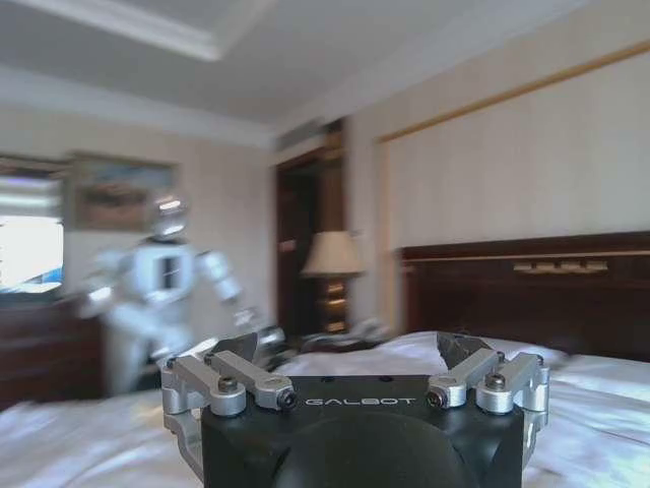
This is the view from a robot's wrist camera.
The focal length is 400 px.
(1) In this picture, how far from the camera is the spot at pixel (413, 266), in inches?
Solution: About 100.2 in
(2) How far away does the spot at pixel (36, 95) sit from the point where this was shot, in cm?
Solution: About 292.2 cm
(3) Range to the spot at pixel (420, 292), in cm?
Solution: About 251.2 cm
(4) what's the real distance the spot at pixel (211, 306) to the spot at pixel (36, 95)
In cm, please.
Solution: About 212.1 cm
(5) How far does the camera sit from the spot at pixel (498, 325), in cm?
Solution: About 211.8 cm
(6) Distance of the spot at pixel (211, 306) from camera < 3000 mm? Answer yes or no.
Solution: No
